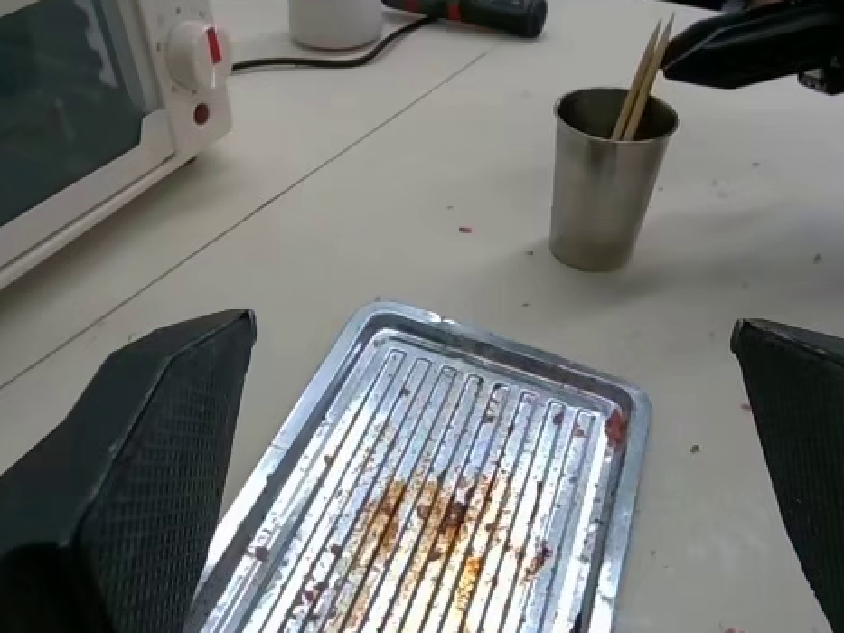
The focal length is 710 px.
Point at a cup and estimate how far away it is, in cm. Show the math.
Location: (604, 176)
Endpoints: (609, 269), (617, 89)
Apparent size = √((617 − 609)² + (269 − 89)²) = 180 px
Actual size ≈ 9.4 cm
Distance from the camera = focal length × actual size ÷ apparent size = 710 × 9.4 ÷ 180 = 37.1 cm
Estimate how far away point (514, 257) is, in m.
0.39
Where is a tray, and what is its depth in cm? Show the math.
Location: (429, 527)
Endpoints: (232, 507), (618, 574)
Apparent size = √((618 − 232)² + (574 − 507)²) = 392 px
Actual size ≈ 14.0 cm
Distance from the camera = focal length × actual size ÷ apparent size = 710 × 14.0 ÷ 392 = 25.4 cm
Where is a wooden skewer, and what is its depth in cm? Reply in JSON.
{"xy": [640, 71], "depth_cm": 33.5}
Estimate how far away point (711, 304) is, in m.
0.35
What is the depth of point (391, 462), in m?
0.28
